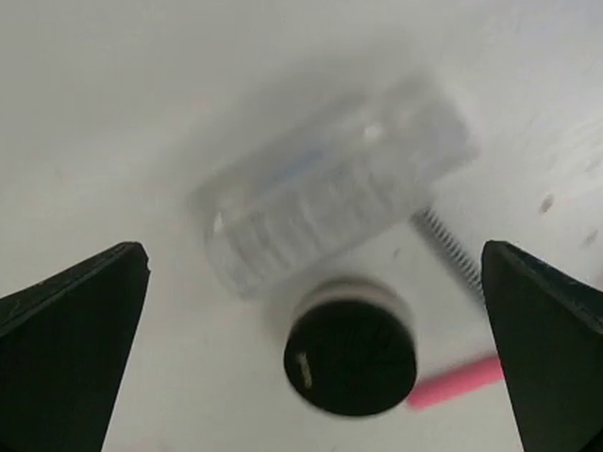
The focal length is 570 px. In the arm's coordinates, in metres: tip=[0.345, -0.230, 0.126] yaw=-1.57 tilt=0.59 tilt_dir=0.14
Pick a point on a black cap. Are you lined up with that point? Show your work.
Black cap: pixel (351, 357)
Where the gripper would land: (341, 154)
Gap right in the image ~ 0.005 m
Gap up in the image ~ -0.092 m
Image right, in the arm's axes = (cos(yaw), sin(yaw)) = (cos(-1.57), sin(-1.57)) = (0.001, -1.000)
Image up, in the arm's axes = (-sin(yaw), cos(yaw)) = (1.000, 0.001)
Move = gap right * image right + gap up * image up = 0.005 * (0.001, -1.000) + (-0.092) * (1.000, 0.001) = (-0.092, -0.005) m
Target = tip + move = (0.345, -0.230) + (-0.092, -0.005) = (0.253, -0.235) m
Length of the move = sqrt((-0.092)**2 + (-0.005)**2) = 0.092 m
Lined up (within 0.02 m)? 0.092 >= 0.02, so no
